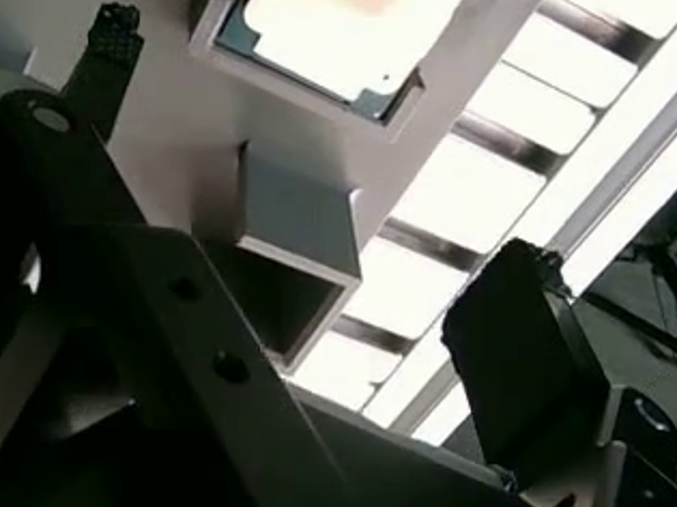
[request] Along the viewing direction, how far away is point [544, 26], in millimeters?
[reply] about 224 mm
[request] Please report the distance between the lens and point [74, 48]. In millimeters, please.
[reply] about 209 mm
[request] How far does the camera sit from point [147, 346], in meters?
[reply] about 0.078 m
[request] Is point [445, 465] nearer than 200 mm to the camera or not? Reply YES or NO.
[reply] YES
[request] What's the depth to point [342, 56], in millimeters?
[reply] about 202 mm
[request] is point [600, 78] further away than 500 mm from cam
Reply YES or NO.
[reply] NO
